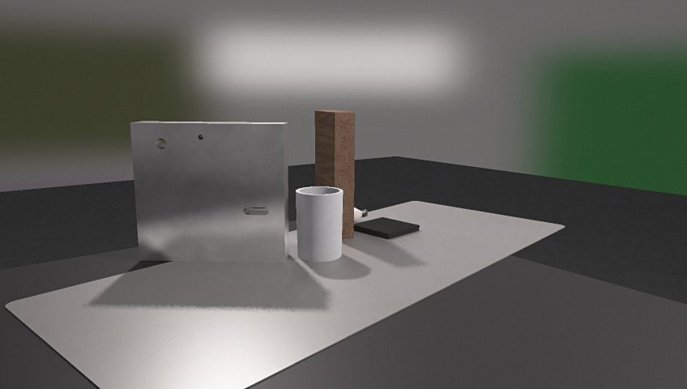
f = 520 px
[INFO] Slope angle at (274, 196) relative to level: 90°
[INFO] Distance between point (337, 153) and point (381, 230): 13 centimeters
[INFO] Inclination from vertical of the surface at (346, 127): 0°
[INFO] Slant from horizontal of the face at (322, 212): 89°
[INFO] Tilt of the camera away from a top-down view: 79°
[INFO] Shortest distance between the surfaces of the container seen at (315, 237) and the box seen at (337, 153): 4 centimeters
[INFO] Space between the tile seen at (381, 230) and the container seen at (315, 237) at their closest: 9 centimeters
